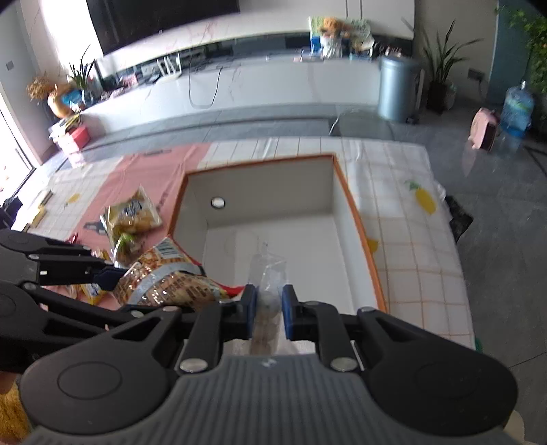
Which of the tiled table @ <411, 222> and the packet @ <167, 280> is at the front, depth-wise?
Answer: the packet
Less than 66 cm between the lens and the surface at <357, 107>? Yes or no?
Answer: no
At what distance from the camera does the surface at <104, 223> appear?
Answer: 46.0 cm
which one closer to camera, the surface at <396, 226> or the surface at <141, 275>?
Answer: the surface at <141, 275>
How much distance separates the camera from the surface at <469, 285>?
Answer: 69.8 cm
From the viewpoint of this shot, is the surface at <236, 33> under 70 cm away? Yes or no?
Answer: no
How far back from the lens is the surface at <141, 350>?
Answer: 5.8 cm
